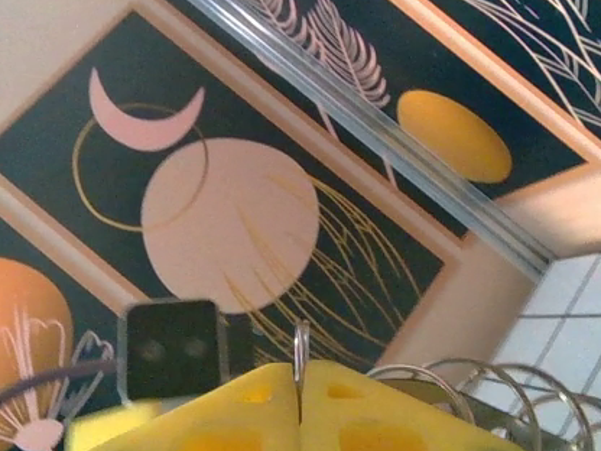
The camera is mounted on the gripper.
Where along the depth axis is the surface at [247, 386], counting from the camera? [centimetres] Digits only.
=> 8.3
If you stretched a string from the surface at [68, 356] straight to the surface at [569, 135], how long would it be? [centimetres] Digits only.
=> 66.7
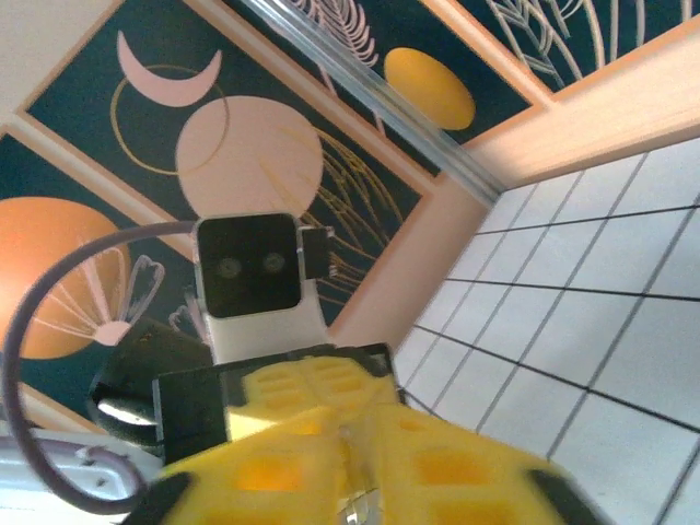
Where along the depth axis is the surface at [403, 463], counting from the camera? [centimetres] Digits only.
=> 6.6
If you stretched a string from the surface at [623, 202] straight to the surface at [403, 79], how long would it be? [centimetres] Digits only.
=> 41.5
